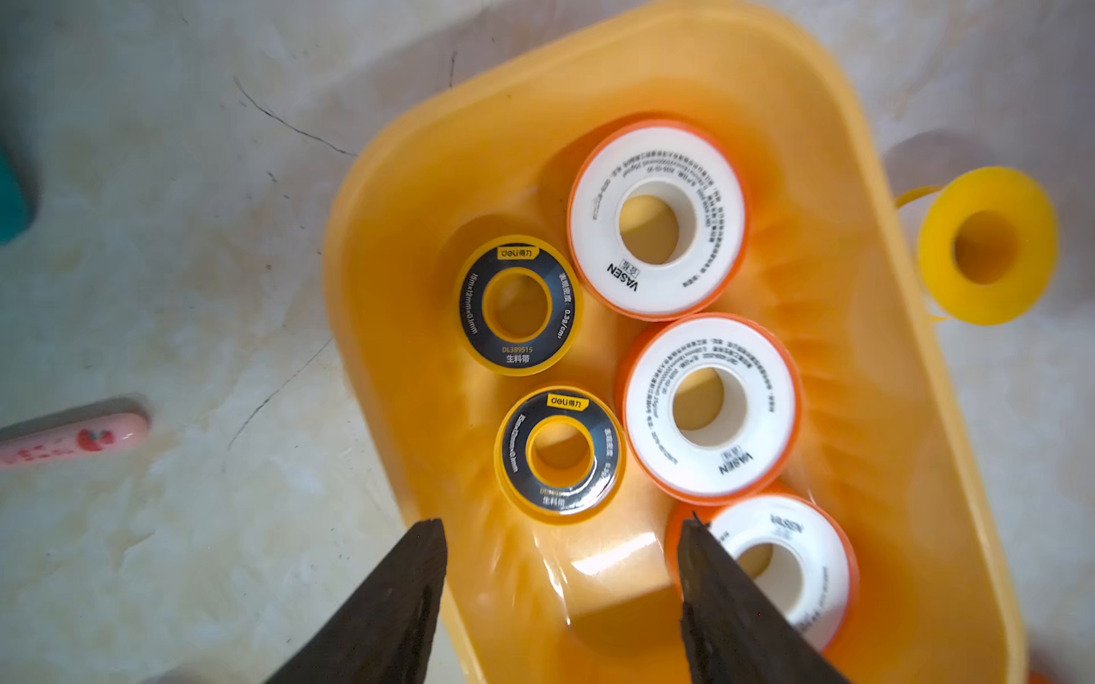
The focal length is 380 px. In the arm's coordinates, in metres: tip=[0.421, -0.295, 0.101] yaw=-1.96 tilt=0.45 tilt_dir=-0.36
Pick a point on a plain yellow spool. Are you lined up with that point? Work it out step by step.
Plain yellow spool: at (986, 245)
Going straight down, the gripper lands at: (552, 447)
Gap right in the picture ≈ 0.172 m
Gap up in the picture ≈ 0.079 m
Picture right, in the arm's axes = (cos(yaw), sin(yaw)) = (cos(-1.96), sin(-1.96)) = (-0.379, -0.925)
Picture up, in the arm's axes = (-sin(yaw), cos(yaw)) = (0.925, -0.379)
Move = gap right × picture right + gap up × picture up = 0.172 × (-0.379, -0.925) + 0.079 × (0.925, -0.379) = (0.008, -0.189) m
Target = tip + move = (0.421, -0.295) + (0.008, -0.189) = (0.429, -0.484) m
Length of the move = √(0.008² + (-0.189)²) = 0.189 m
Lined up (within 0.02 m)? 0.189 ≥ 0.02, so no
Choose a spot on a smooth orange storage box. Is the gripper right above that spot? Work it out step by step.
Smooth orange storage box: at (560, 599)
Going straight down, the gripper lands at: (552, 447)
Gap right in the picture ≈ 0.003 m
Gap up in the picture ≈ -0.067 m
Picture right, in the arm's axes = (cos(yaw), sin(yaw)) = (cos(-1.96), sin(-1.96)) = (-0.379, -0.925)
Picture up, in the arm's axes = (-sin(yaw), cos(yaw)) = (0.925, -0.379)
Move = gap right × picture right + gap up × picture up = 0.003 × (-0.379, -0.925) + (-0.067) × (0.925, -0.379) = (-0.063, 0.023) m
Target = tip + move = (0.421, -0.295) + (-0.063, 0.023) = (0.358, -0.272) m
Length of the move = √((-0.063)² + 0.023²) = 0.067 m
Lined up (within 0.02 m)? 0.067 ≥ 0.02, so no
